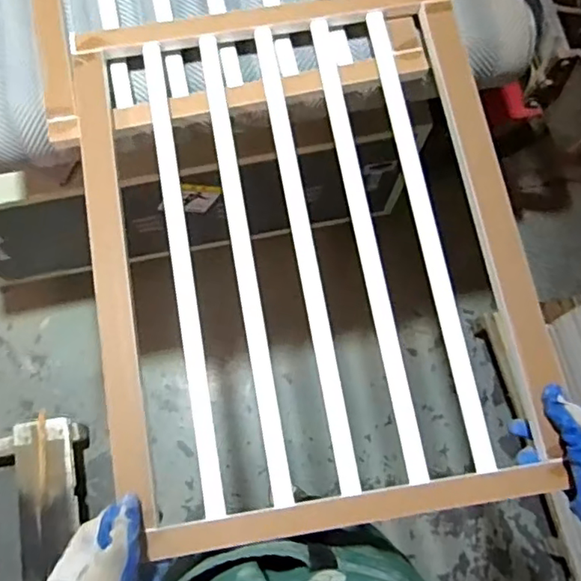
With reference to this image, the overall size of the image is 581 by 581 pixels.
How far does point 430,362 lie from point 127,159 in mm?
489

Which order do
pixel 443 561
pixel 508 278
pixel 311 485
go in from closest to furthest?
pixel 311 485
pixel 508 278
pixel 443 561

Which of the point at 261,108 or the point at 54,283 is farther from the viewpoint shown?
the point at 54,283

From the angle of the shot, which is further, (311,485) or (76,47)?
(76,47)

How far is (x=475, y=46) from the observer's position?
0.795 m

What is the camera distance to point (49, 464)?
137.4cm

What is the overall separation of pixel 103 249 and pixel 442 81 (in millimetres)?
455

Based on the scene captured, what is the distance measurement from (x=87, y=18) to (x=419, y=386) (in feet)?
2.096

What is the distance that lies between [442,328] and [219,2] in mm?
504

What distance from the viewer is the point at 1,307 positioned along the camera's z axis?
1.614 meters

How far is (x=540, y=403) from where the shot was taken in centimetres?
59.6

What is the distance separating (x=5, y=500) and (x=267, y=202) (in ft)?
4.297

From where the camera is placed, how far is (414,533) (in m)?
1.454

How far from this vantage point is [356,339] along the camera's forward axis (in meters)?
0.623

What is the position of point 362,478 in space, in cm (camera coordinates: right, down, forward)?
(7.4, 19.4, 58.4)

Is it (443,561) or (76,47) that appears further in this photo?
(443,561)

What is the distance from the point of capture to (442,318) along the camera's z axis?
0.632 m

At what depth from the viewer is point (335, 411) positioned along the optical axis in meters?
0.596

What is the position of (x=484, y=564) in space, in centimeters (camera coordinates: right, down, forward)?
(49.4, 70.0, 144.8)

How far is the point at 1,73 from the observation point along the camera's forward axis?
73.9 centimetres

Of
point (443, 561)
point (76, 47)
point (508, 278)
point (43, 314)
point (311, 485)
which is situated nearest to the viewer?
point (311, 485)

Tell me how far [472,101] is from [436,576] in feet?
3.961

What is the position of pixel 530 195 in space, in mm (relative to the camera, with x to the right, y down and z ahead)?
(766, -302, 1895)
